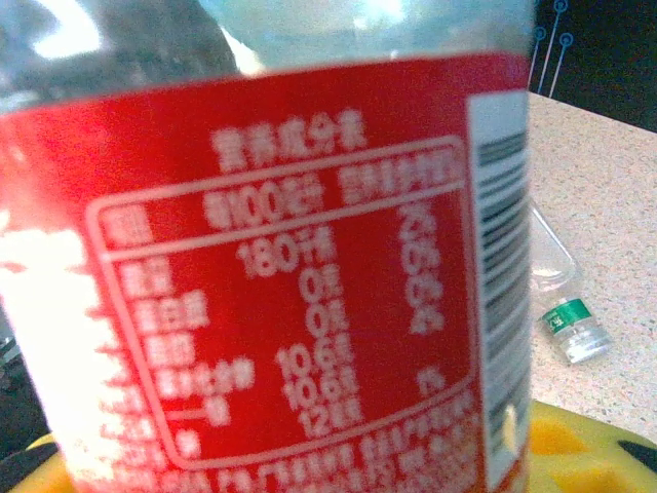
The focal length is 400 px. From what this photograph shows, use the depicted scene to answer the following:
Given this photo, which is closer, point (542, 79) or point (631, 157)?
point (631, 157)

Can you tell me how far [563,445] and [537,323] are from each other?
1.211 feet

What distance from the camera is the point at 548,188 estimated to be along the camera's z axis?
0.49 m

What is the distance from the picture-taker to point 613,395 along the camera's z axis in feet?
1.14

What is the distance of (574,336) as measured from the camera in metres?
0.35

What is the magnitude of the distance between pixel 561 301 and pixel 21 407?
1.785 ft

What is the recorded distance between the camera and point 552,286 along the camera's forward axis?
393 millimetres

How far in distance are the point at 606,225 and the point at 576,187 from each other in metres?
0.06

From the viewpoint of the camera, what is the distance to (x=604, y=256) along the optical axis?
0.42 m

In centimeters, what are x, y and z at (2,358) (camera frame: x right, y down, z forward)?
(-37.9, 12.5, 46.0)

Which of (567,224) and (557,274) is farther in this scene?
(567,224)

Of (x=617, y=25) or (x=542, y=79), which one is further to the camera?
(x=542, y=79)

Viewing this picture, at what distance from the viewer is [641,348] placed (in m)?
0.36

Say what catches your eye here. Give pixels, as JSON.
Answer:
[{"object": "label", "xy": [287, 277]}]

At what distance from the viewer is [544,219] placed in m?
0.47

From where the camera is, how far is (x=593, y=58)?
20.00 inches

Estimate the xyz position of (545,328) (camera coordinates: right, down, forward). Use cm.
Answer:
(21.2, 7.6, 39.2)

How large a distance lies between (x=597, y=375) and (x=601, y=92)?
38.2cm
